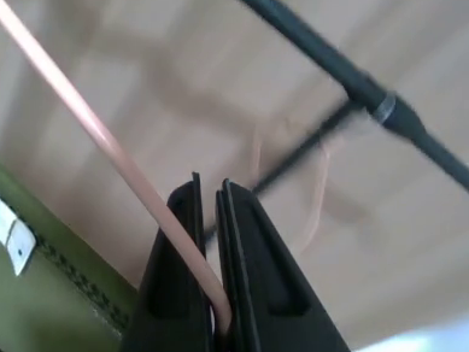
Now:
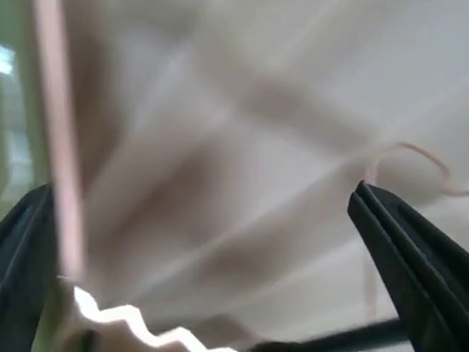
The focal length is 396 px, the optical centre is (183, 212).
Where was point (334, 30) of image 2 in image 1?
[221, 42]
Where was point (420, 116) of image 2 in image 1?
[283, 99]
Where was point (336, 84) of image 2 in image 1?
[229, 78]
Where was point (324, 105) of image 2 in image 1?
[224, 93]
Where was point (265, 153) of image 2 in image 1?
[192, 133]
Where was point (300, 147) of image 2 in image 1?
[214, 127]
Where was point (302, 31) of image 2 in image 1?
[202, 43]
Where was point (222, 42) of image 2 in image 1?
[155, 50]
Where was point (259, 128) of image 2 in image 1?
[185, 113]
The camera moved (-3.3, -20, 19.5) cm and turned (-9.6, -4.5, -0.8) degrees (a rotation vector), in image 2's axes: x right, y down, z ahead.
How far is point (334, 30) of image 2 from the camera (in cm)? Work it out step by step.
In image 1: (221, 42)
Lens distortion: small
Corrected for the turn = (221, 42) rotated by (9.6, 4.5, 0.8) degrees = (261, -45)
Parallax in y = -45 − 30 = -75 px
Pixels from centre = -45 − 212 = -257 px
Depth = (focal length × move down − pixels from centre × move ahead) ÷ parallax = (396 × (-20) − (-257) × 19.5) ÷ (-75) = (-7920 − (-5011.5)) ÷ (-75) = -2908.5 ÷ (-75) = 38.8 cm
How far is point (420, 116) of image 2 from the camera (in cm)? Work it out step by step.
In image 1: (283, 99)
Lens distortion: small
Corrected for the turn = (283, 99) rotated by (9.6, 4.5, 0.8) degrees = (327, 21)
Parallax in y = 21 − 116 = -95 px
Pixels from centre = 21 − 212 = -191 px
Depth = (focal length × move down − pixels from centre × move ahead) ÷ parallax = (396 × (-20) − (-191) × 19.5) ÷ (-95) = (-7920 − (-3724.5)) ÷ (-95) = -4195.5 ÷ (-95) = 44.2 cm
